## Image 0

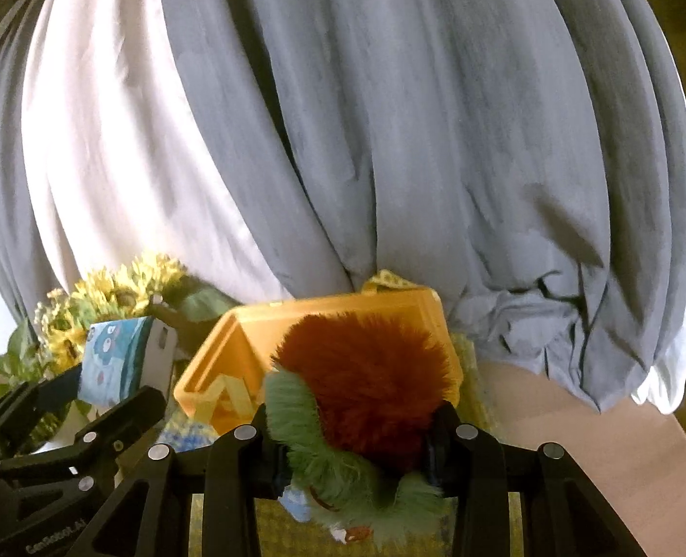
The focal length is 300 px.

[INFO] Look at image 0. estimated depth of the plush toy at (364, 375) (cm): 8
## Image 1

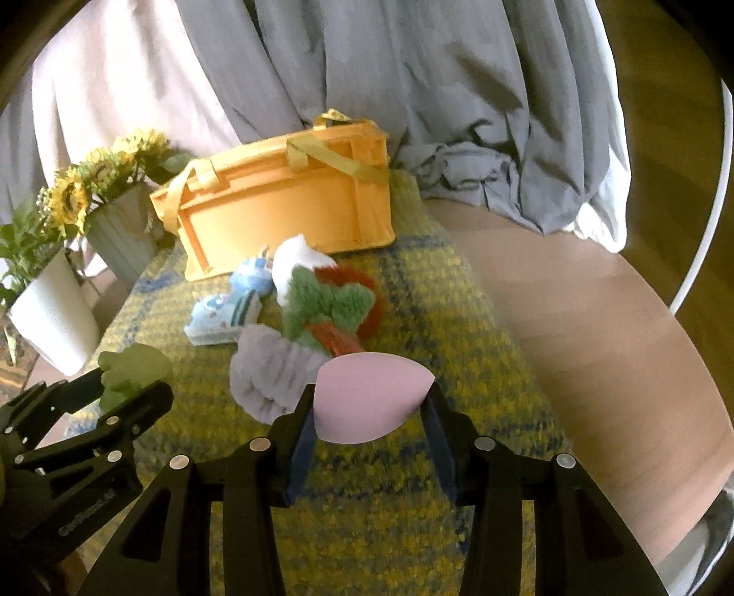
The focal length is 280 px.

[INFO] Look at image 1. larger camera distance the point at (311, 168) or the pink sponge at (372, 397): point at (311, 168)
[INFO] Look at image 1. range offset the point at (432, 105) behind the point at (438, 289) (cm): 11
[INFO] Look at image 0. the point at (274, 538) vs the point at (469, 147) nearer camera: point at (274, 538)
